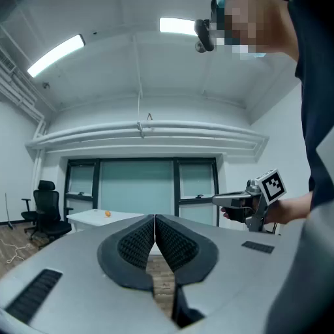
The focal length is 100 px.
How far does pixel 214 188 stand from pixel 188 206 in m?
0.69

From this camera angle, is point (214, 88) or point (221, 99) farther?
point (221, 99)

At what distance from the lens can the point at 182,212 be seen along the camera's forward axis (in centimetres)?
192.4

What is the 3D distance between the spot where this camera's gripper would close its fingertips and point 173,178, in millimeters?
1897

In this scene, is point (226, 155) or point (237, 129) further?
point (226, 155)

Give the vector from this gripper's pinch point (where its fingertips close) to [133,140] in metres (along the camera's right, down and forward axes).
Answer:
(-0.611, -0.560, 1.609)

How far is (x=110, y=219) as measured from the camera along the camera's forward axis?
1051 millimetres

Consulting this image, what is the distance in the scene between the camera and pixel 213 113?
203.4 centimetres

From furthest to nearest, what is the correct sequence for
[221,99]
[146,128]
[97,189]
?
[221,99]
[97,189]
[146,128]

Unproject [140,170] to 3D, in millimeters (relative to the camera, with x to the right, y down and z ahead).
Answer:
(-571, 77, 2025)

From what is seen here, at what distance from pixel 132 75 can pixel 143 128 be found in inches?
50.74

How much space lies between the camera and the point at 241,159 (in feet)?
6.55

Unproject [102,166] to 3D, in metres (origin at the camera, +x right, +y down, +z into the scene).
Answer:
(-1.455, -0.005, 1.956)

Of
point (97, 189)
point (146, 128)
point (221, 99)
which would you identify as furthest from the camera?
point (221, 99)

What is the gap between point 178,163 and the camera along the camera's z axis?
208.7 cm

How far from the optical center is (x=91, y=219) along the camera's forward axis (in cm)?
92.0

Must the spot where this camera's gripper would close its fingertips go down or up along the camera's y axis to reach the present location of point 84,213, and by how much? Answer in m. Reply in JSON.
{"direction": "down", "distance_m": 0.642}

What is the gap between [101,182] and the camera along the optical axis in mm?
1883

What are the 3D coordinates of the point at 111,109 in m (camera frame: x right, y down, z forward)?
(-1.197, -1.303, 1.793)

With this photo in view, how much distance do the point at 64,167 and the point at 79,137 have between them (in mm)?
1104

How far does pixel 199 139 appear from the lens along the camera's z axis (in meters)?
1.85

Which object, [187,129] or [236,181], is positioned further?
[236,181]

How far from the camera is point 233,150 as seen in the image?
200.9cm

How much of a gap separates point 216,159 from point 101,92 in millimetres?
3111

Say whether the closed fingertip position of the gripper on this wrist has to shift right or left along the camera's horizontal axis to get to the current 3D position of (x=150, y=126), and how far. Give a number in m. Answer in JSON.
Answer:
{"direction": "left", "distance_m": 0.221}

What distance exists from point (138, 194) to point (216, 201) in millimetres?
1881

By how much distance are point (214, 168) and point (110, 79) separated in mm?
2988
